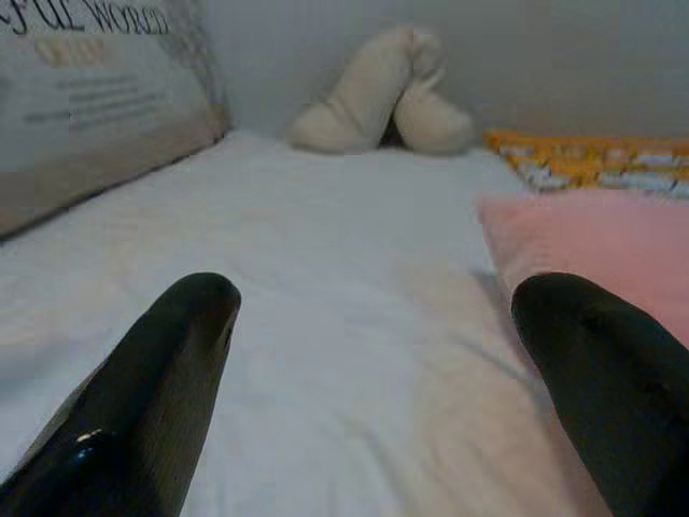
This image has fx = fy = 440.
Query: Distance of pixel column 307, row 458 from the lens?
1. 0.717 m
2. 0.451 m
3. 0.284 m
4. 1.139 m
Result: 3
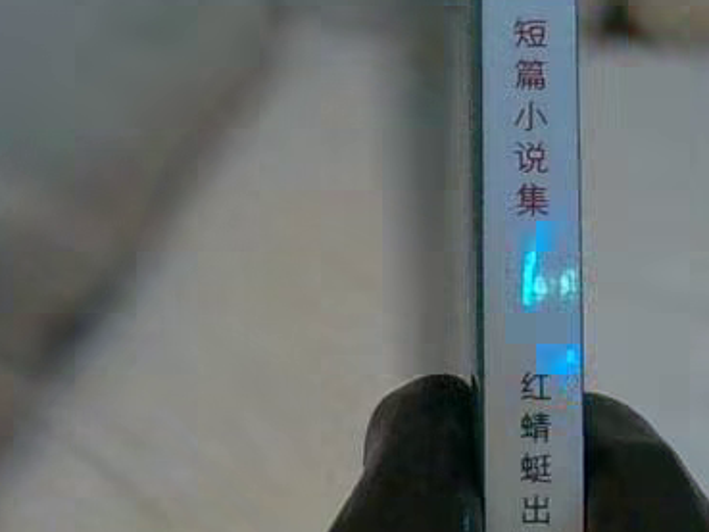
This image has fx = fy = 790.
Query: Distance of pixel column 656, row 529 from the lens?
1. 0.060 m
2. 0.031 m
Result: 1
